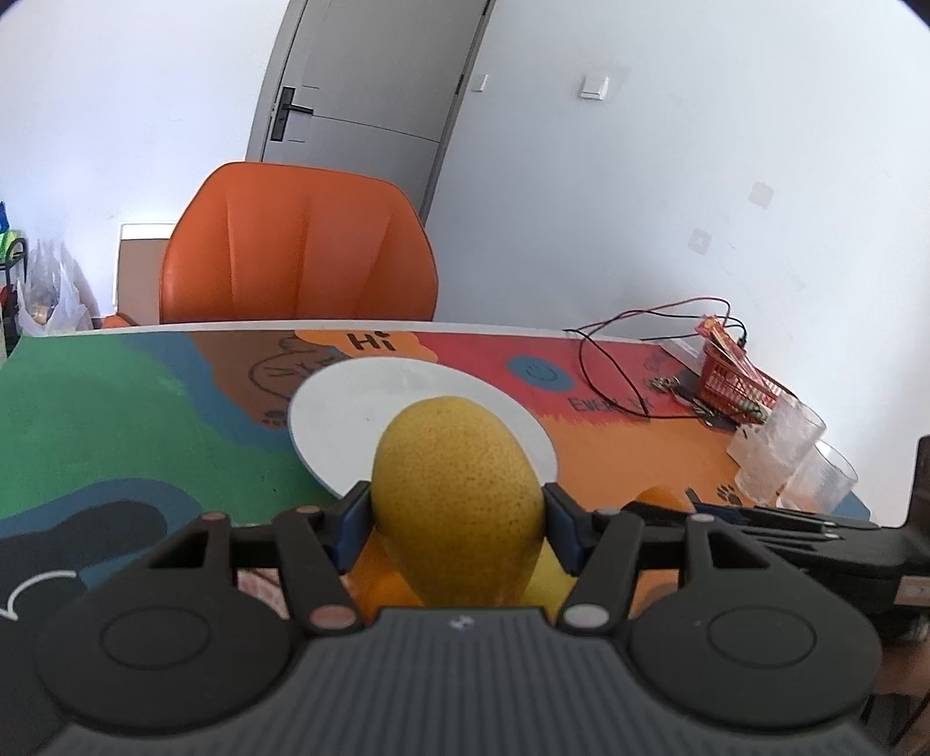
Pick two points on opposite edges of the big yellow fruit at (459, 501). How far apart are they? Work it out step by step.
Physical size ≈ 5.2 cm
Opposite edges: (372, 501), (543, 501)
Size in pixels = 543 - 372 = 171 px
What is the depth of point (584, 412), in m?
0.499
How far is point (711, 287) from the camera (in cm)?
86.8
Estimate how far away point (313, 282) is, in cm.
71.7
